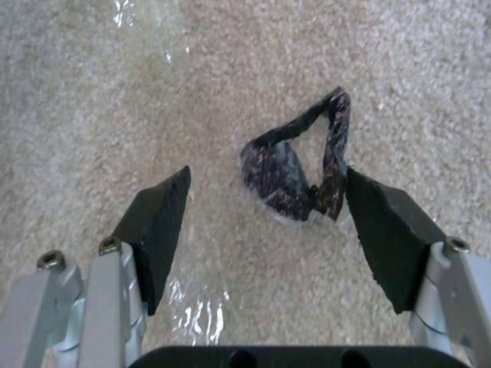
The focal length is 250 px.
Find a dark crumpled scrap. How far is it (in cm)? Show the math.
Position in the image: (294, 170)
Edge pixels: (241, 150), (344, 155)
Size in the image = √((344 - 241)² + (155 - 150)²) = 103 px
True size ≈ 5.4 cm
Distance = focal length · true size / size in the image = 250 · 5.4 / 103 = 13.1 cm
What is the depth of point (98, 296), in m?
0.064
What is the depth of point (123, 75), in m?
0.149
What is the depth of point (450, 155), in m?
0.126
